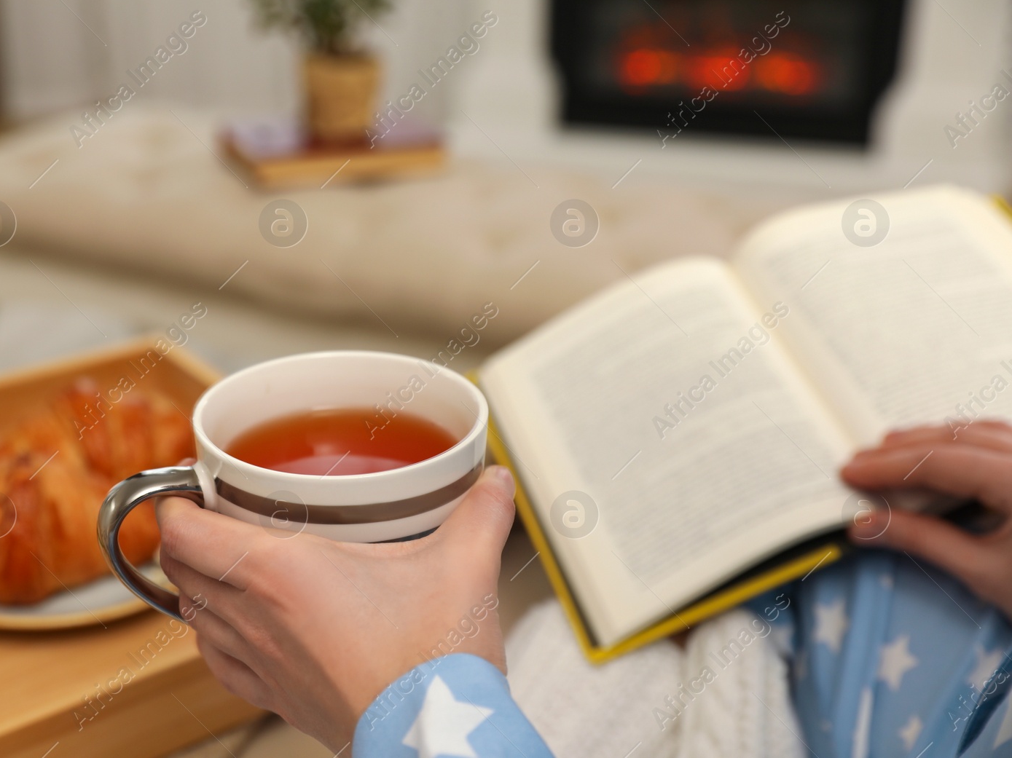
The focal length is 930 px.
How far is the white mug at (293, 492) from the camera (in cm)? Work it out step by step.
Edge pixels: (98, 534), (488, 404)
Actual size ≈ 16.1 cm
Apparent size = √((488 - 98)² + (534 - 404)²) = 411 px
Depth = focal length × actual size / apparent size = 930 × 16.1 / 411 = 36.4 cm
